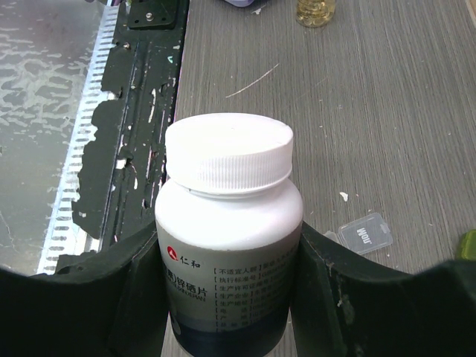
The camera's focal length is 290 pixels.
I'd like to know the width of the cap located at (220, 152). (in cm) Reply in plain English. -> Approximately 3.6 cm.
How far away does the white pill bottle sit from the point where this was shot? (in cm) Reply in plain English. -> The white pill bottle sits about 8.1 cm away.
